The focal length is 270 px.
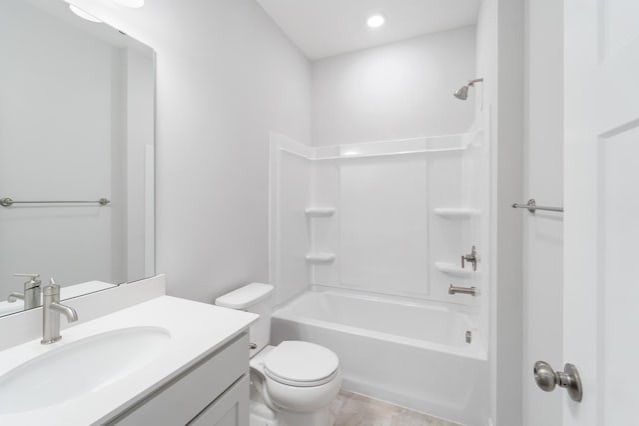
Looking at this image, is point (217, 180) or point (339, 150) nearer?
point (217, 180)

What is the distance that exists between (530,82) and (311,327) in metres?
1.87

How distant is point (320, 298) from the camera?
2547mm

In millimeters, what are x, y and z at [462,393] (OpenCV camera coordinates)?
(841, 1058, 1568)

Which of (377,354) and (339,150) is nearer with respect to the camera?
(377,354)

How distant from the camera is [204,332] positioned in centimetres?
91

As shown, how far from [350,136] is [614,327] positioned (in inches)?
95.7

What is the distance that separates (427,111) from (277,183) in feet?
4.79

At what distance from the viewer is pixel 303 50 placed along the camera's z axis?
257 cm

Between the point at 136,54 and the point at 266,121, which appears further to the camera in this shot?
the point at 266,121

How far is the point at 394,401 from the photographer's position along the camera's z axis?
1729mm

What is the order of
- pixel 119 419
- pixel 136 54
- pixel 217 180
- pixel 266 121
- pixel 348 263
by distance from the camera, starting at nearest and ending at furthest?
pixel 119 419
pixel 136 54
pixel 217 180
pixel 266 121
pixel 348 263

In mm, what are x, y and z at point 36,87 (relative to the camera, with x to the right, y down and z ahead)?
(-929, -411, 876)

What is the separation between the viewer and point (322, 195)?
2.70 m

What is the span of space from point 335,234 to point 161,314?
1.79 metres

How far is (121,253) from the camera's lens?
43.9 inches

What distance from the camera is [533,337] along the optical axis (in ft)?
3.70

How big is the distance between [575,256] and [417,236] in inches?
74.2

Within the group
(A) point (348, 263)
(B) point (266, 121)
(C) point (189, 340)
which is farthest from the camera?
(A) point (348, 263)

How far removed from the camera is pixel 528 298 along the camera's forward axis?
1179mm

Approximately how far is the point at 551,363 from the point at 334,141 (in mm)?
2253

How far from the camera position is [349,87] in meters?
2.62

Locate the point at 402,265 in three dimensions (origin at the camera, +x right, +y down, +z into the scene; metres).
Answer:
(0.74, 0.47, 2.38)
